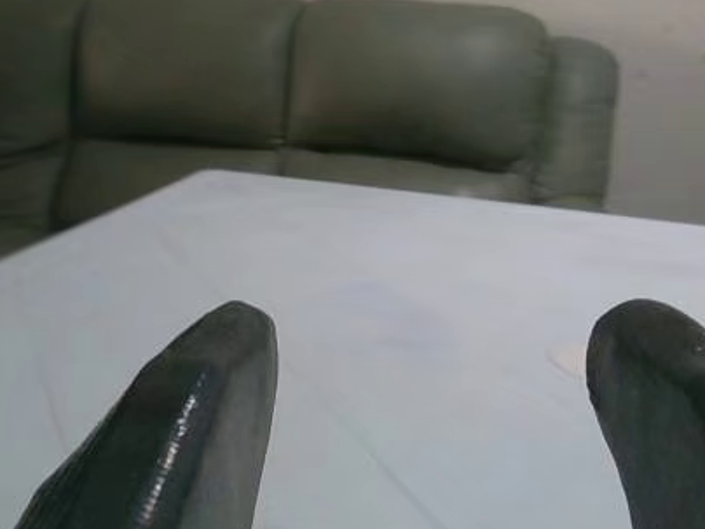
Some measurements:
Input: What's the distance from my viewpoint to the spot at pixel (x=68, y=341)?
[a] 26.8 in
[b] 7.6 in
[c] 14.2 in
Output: c
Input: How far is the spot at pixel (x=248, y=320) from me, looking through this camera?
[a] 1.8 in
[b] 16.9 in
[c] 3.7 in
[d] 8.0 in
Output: c
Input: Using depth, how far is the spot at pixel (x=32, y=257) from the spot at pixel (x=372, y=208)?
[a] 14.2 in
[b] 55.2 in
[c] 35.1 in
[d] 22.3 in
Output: a
